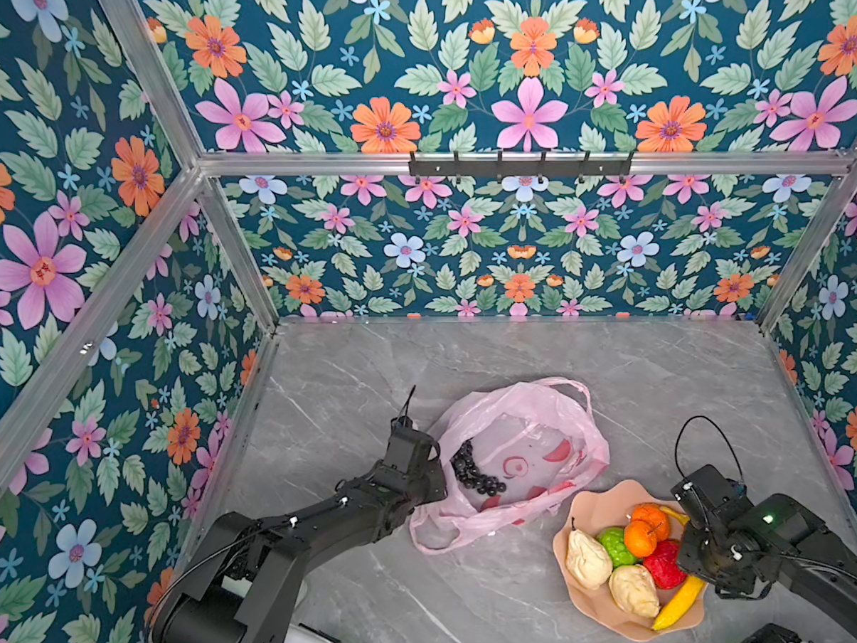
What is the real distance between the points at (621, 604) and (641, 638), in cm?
5.7
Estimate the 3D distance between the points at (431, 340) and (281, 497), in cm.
46.1
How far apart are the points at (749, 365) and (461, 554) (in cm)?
75.2
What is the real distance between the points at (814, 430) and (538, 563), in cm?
67.4
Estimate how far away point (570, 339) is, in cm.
119.9
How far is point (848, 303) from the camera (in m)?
0.999
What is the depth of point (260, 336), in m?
1.256
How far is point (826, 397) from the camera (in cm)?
106.9
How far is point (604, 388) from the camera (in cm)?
111.1
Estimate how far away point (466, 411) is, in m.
0.949
